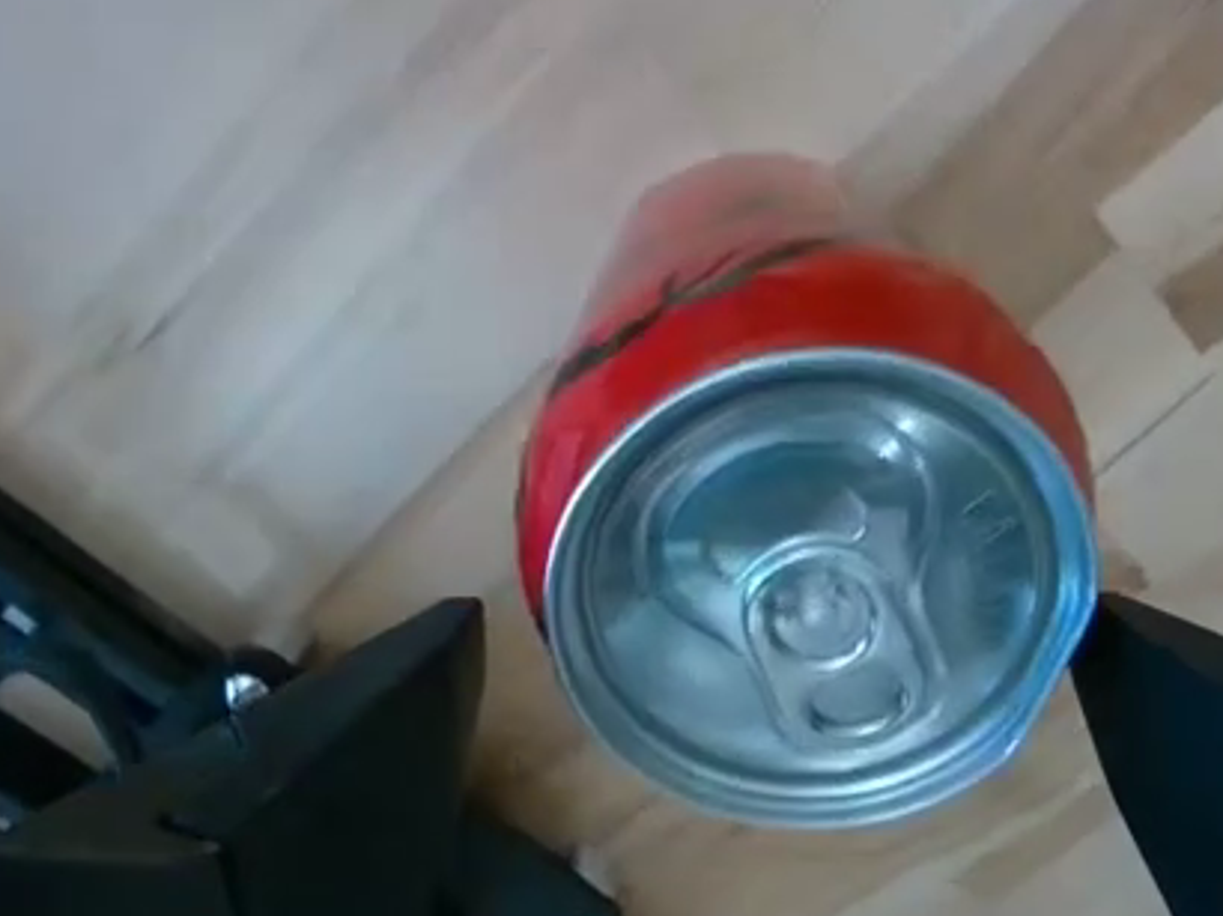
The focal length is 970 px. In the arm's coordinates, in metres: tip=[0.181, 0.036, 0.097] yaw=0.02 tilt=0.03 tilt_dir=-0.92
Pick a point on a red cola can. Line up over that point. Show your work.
Red cola can: pixel (806, 535)
Spot straight below the gripper: (788, 642)
Offset right in the image ≈ 0.000 m
Offset up in the image ≈ 0.018 m
Image right, in the arm's axes = (cos(yaw), sin(yaw)) = (cos(0.02), sin(0.02)) = (1.000, 0.020)
Image up, in the arm's axes = (-sin(yaw), cos(yaw)) = (-0.020, 1.000)
Move = offset right * image right + offset up * image up = 0.000 * (1.000, 0.020) + 0.018 * (-0.020, 1.000) = (0.000, 0.018) m
Goal = tip + move = (0.181, 0.036) + (0.000, 0.018) = (0.181, 0.054) m
Length of the move = sqrt(0.000^2 + 0.018^2) = 0.018 m
Already lined up (within 0.02 m)? 0.018 < 0.02, so yes
